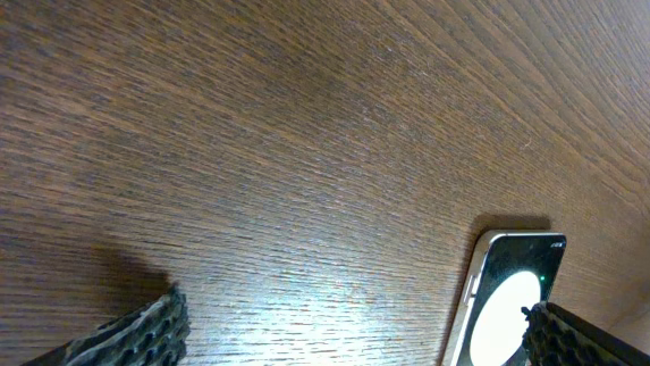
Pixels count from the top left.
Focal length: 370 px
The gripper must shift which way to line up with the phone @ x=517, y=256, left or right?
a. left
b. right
b

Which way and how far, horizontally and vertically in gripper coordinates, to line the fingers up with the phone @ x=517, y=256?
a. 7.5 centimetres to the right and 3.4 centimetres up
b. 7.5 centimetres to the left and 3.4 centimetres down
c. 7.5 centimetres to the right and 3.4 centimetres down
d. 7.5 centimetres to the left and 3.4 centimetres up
c

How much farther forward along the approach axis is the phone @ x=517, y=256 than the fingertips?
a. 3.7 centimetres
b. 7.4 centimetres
b

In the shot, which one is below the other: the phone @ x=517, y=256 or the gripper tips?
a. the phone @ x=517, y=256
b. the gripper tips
b

